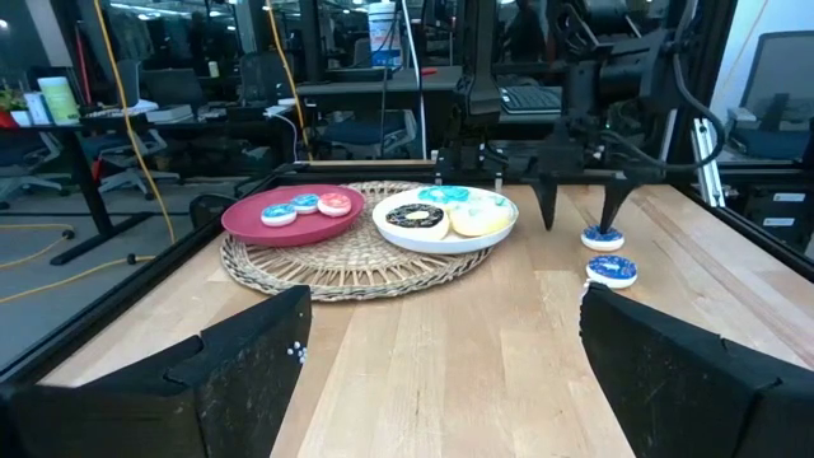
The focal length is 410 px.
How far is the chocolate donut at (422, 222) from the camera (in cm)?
54.4
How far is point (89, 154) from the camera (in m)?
3.153
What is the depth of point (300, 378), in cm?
33.0
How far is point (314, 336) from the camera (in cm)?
37.8
